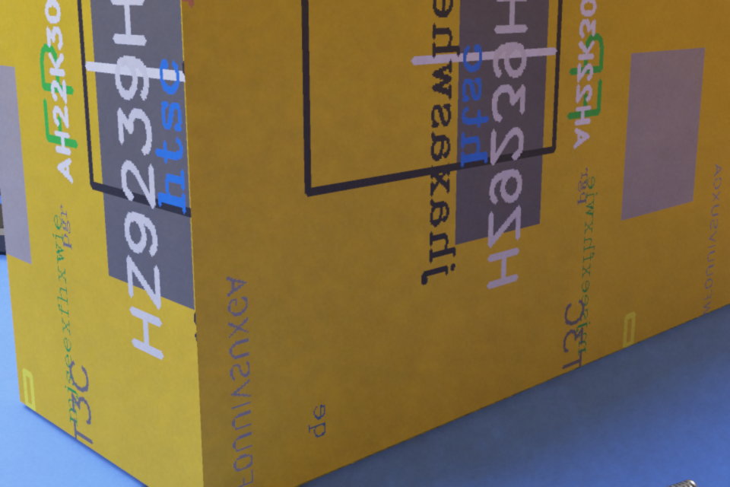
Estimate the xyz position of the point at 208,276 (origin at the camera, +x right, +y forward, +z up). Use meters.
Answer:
(-0.021, 0.137, -0.005)

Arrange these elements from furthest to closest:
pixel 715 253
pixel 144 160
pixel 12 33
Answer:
pixel 715 253 > pixel 12 33 > pixel 144 160

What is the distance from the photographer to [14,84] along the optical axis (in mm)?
167

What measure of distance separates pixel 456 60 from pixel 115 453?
84 mm

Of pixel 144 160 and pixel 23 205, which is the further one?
pixel 23 205

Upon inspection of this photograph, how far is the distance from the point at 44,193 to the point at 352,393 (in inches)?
2.38

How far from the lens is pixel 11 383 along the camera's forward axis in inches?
7.82

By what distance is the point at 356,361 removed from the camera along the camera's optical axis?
0.525ft

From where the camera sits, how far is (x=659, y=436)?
0.17m

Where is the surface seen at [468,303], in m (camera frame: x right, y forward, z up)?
(0.018, 0.177, -0.011)

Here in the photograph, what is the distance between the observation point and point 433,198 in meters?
0.17

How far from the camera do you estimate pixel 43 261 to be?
17.0 cm

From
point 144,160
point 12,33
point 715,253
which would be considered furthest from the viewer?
point 715,253

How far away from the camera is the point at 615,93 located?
19.6 cm

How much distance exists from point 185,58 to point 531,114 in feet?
0.24

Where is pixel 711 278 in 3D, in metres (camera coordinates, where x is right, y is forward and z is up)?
(0.082, 0.237, -0.008)

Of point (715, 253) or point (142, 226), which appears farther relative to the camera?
point (715, 253)

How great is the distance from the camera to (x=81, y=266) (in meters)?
0.16

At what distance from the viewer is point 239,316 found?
0.14 m

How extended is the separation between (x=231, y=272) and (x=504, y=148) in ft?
0.20

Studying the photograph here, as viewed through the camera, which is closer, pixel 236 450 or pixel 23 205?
pixel 236 450

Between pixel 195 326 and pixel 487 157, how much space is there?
6.3 centimetres

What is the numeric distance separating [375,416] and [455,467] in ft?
0.05
